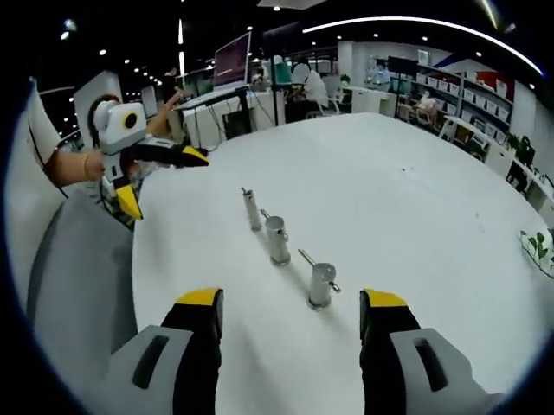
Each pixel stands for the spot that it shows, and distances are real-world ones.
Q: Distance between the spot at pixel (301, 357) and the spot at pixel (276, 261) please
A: around 117 mm
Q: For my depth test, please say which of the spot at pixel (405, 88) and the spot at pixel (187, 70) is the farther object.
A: the spot at pixel (187, 70)
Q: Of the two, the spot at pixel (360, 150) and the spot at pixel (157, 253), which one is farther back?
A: the spot at pixel (360, 150)
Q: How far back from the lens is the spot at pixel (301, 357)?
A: around 135 mm
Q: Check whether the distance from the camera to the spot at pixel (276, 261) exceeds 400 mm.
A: no
